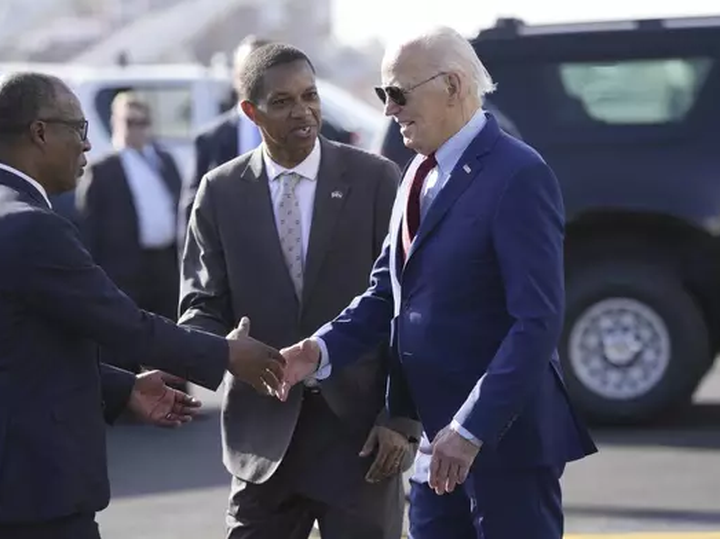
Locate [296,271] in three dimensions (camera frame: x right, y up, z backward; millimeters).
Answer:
(-177, -6, -5564)

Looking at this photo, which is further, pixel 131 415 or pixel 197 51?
pixel 197 51

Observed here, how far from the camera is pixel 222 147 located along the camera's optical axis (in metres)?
9.98

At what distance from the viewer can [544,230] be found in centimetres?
463

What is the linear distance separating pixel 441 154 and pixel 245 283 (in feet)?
3.03

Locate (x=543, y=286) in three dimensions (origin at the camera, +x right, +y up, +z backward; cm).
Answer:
(42, -4, -460)

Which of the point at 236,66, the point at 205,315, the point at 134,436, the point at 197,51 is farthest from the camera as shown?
the point at 197,51

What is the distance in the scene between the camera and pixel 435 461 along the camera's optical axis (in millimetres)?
4589

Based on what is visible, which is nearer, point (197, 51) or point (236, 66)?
point (236, 66)

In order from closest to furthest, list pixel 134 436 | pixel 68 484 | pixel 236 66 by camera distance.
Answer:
pixel 68 484 < pixel 236 66 < pixel 134 436

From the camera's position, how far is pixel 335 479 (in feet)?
17.9

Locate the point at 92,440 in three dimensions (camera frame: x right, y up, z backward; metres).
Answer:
(-0.63, -0.41, -4.71)

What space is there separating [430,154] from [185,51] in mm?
45852

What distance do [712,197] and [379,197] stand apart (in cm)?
495

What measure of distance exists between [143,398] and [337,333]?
537mm

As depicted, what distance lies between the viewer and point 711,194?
10231 mm

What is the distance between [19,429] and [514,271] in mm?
1200

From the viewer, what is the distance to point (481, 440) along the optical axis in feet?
14.9

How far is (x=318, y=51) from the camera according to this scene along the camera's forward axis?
60488 millimetres

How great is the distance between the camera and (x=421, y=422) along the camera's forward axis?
499 cm

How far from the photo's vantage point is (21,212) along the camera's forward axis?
4625 millimetres

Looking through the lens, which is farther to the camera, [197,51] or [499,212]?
[197,51]

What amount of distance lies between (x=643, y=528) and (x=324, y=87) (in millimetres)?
10583
